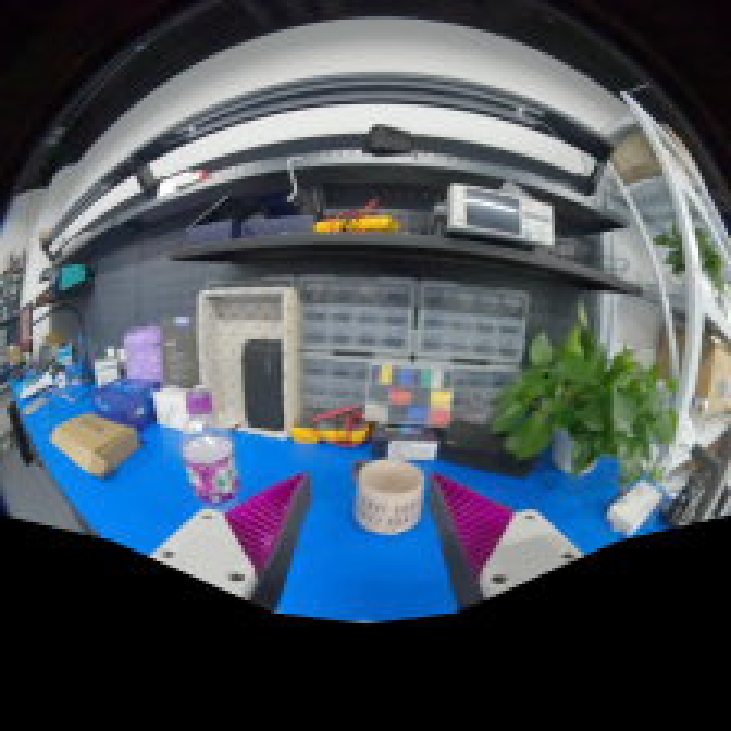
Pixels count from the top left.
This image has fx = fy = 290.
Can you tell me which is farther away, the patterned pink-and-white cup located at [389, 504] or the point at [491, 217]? The point at [491, 217]
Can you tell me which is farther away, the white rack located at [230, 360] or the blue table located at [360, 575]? The white rack
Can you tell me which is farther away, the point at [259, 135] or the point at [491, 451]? The point at [259, 135]
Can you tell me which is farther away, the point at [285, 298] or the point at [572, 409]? The point at [285, 298]
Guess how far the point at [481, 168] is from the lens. 0.490 m
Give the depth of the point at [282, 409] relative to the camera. 0.633 m
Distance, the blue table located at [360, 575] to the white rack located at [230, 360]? 0.609 m
